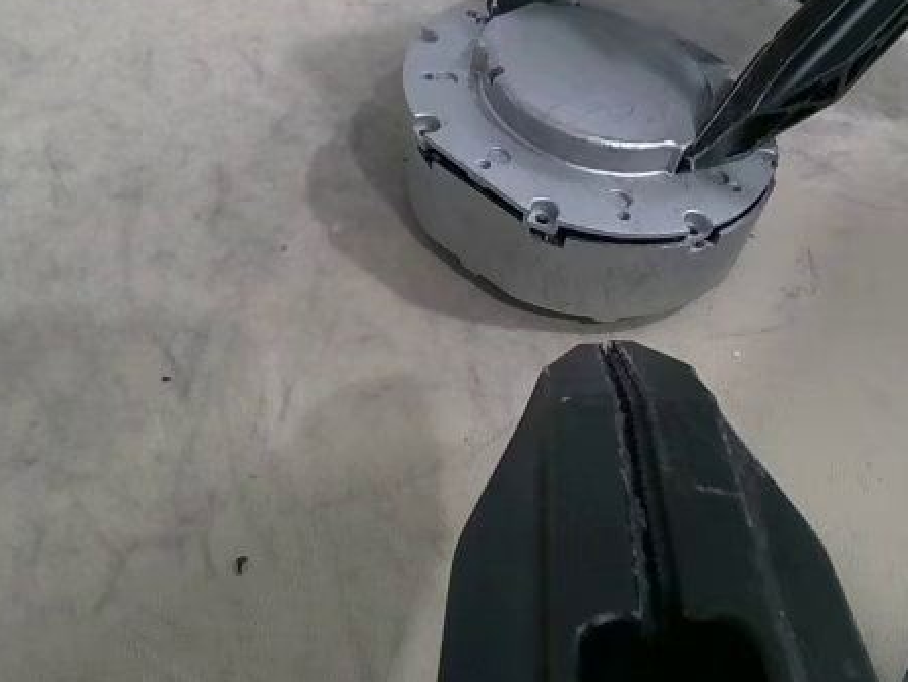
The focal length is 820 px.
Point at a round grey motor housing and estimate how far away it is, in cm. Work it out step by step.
Pixel: (558, 110)
Edge pixels: (407, 98), (752, 223)
Apparent span = √((752 − 407)² + (223 − 98)²) = 367 px
Real span ≈ 8.3 cm
Depth = focal length × real span ÷ apparent span = 820 × 8.3 ÷ 367 = 18.5 cm
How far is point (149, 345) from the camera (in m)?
0.174
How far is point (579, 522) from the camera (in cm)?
6.4
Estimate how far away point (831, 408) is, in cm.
19.0
